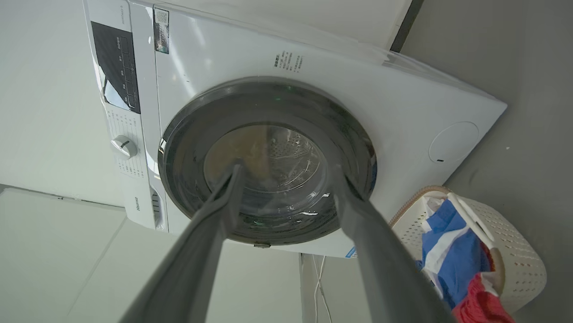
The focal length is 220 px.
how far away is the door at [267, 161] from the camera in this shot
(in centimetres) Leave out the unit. 55.0
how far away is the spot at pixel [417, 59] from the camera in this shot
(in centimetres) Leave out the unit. 80.8
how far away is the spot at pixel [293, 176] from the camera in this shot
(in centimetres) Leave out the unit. 58.8
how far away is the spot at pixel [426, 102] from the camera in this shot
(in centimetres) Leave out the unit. 43.2
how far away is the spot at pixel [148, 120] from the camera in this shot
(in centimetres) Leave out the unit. 44.9
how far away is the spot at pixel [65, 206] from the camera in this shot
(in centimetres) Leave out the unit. 137.2
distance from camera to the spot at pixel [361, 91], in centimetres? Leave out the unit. 41.5
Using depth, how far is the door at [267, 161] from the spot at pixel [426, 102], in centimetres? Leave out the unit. 36.4
